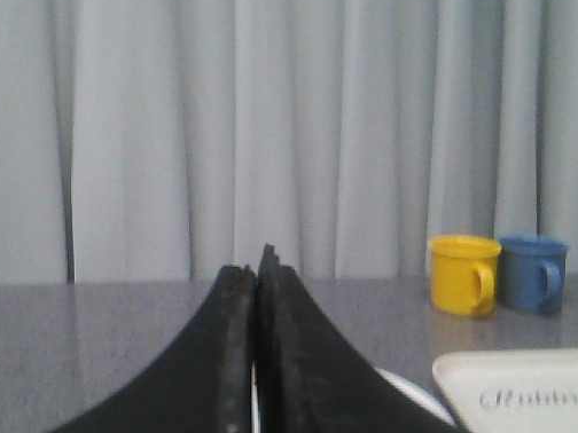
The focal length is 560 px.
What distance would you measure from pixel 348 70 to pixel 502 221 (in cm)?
28.5

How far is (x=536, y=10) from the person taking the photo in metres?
0.703

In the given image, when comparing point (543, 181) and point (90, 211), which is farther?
point (543, 181)

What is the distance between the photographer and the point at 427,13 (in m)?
0.706

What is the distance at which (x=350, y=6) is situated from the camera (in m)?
0.683

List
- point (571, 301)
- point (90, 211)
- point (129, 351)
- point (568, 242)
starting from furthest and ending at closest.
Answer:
point (568, 242), point (90, 211), point (571, 301), point (129, 351)

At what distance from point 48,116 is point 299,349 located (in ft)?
2.243

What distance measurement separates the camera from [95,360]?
50.6 centimetres

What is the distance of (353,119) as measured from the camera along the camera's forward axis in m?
0.708

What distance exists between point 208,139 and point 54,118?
7.62 inches

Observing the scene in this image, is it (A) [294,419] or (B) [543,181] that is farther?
(B) [543,181]

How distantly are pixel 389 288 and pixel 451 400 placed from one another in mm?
295

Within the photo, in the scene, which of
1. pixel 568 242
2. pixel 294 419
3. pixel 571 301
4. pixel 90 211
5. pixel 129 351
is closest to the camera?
pixel 294 419

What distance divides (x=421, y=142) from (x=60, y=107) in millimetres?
468

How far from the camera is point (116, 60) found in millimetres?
672

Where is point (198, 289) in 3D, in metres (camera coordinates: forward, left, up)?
(0.709, 0.113, -0.091)

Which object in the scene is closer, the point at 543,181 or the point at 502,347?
the point at 502,347

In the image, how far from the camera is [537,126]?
0.754 metres

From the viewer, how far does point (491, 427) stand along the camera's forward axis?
0.406m

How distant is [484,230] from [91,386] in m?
0.535

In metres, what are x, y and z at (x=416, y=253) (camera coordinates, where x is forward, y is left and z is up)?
(0.775, -0.172, -0.049)

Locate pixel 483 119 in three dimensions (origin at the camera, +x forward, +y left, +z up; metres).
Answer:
(0.734, -0.249, 0.125)

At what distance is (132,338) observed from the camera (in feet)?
1.829
